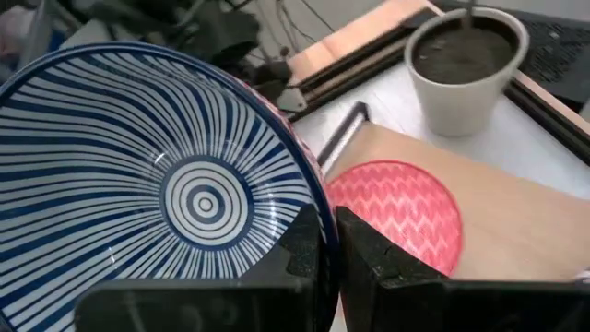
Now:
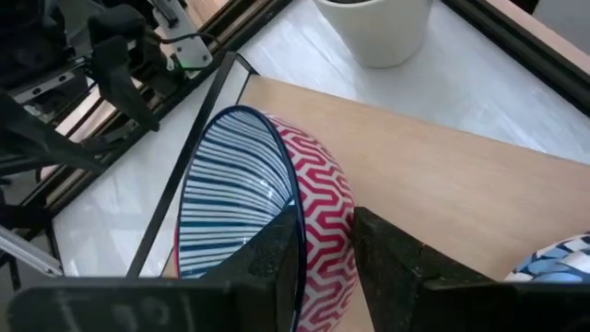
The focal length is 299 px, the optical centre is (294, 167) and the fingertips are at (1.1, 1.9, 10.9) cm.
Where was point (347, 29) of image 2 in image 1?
[431, 101]
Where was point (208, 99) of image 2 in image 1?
[339, 132]
